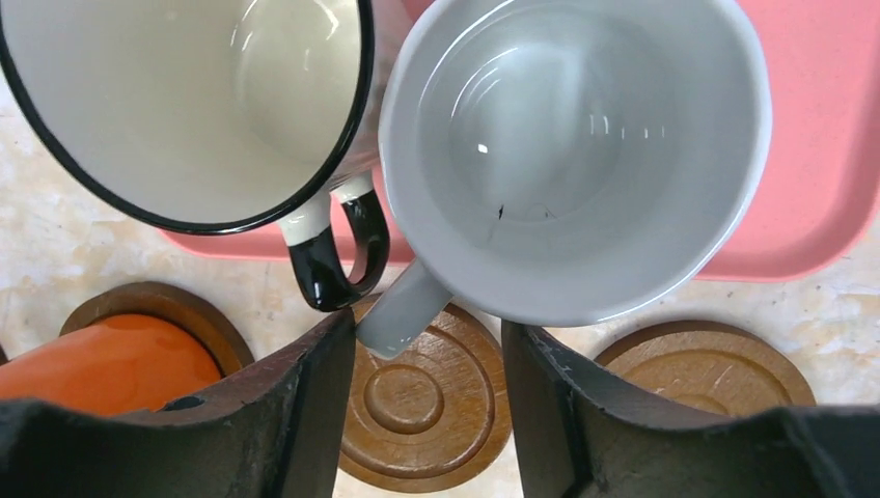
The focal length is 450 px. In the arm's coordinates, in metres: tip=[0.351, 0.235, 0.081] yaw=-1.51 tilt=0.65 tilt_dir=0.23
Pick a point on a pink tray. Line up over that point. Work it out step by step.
Pink tray: pixel (810, 213)
Going straight down, the gripper lands at: (428, 313)
Gap right in the picture ≈ 0.150 m
Gap up in the picture ≈ 0.030 m
Picture right, in the arm's axes = (cos(yaw), sin(yaw)) = (cos(-1.51), sin(-1.51)) = (0.061, -0.998)
Picture up, in the arm's axes = (-sin(yaw), cos(yaw)) = (0.998, 0.061)
Move = gap right × picture right + gap up × picture up = 0.150 × (0.061, -0.998) + 0.030 × (0.998, 0.061) = (0.039, -0.148) m
New position = tip + move = (0.351, 0.235) + (0.039, -0.148) = (0.390, 0.087) m
Length of the move = √(0.039² + (-0.148)²) = 0.153 m
Lined up before the move (within 0.02 m)? 0.153 ≥ 0.02, so no
